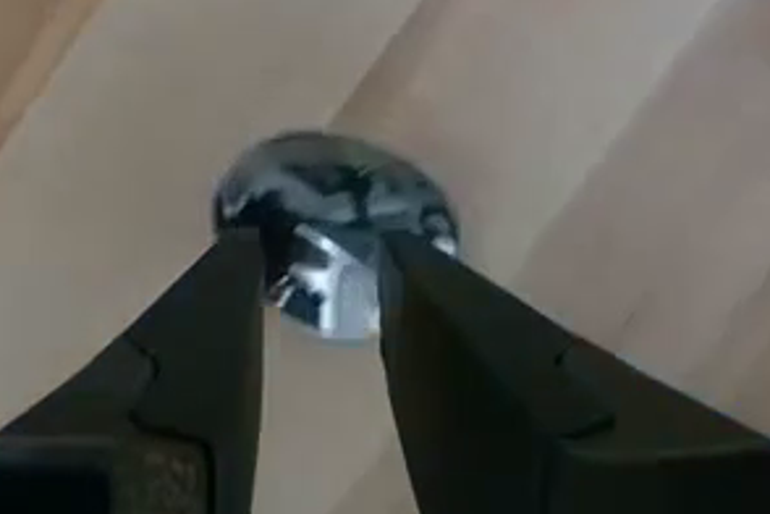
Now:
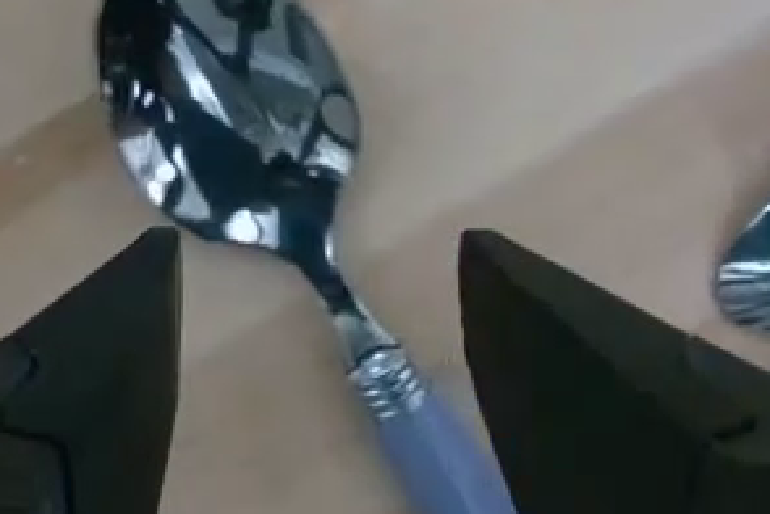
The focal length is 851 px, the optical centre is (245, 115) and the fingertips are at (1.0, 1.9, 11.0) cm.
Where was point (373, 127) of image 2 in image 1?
[459, 190]
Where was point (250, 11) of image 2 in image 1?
[350, 185]
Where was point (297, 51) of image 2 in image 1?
[392, 189]
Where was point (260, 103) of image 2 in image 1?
[378, 234]
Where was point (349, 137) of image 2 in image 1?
[446, 217]
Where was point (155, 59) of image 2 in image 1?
[288, 245]
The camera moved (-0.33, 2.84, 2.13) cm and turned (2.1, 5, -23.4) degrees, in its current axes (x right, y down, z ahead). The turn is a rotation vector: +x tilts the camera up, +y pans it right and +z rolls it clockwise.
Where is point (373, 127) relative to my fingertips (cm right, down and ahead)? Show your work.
Match in image 1: (459, 190)
Lens distortion: small
With the camera's turn undone = (459, 190) rotated by (-2.1, -5, 23.4) degrees = (332, 283)
Shift in y = 283 - 127 = 156 px
Pixels from centre = 283 - 115 = 168 px
Depth = (focal length * move down - pixels from centre * move ahead) / shift = (851 * 2.84 - 168 * 2.13) / 156 = (2416.84 - 357.84) / 156 = 2059 / 156 = 13.2 cm
Right of the camera = (x - centre x) * depth / focal length = (373 - 245) * 13.2 / 851 = 2.0 cm
Down from the camera = (y - centre y) * depth / focal length = (127 - 115) * 13.2 / 851 = 0.2 cm
From the fingertips = (right, down, depth) - fingertips = (2.0, 0.2, 13.2) - (1.0, 1.9, 11.0) = (1.0, -1.7, 2.2) cm
Is that point where the fingertips would close? no
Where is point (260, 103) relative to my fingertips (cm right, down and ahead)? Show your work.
Match in image 1: (378, 234)
Lens distortion: small
With the camera's turn undone = (378, 234) rotated by (-2.1, -5, 23.4) degrees = (241, 292)
Shift in y = 292 - 103 = 189 px
Pixels from centre = 292 - 115 = 177 px
Depth = (focal length * move down - pixels from centre * move ahead) / shift = (851 * 2.84 - 177 * 2.13) / 189 = (2416.84 - 377.01) / 189 = 2039.83 / 189 = 10.8 cm
Right of the camera = (x - centre x) * depth / focal length = (260 - 245) * 10.8 / 851 = 0.2 cm
Down from the camera = (y - centre y) * depth / focal length = (103 - 115) * 10.8 / 851 = -0.2 cm
From the fingertips = (right, down, depth) - fingertips = (0.2, -0.2, 10.8) - (1.0, 1.9, 11.0) = (-0.8, -2.1, -0.2) cm
Is that point where the fingertips would close? no
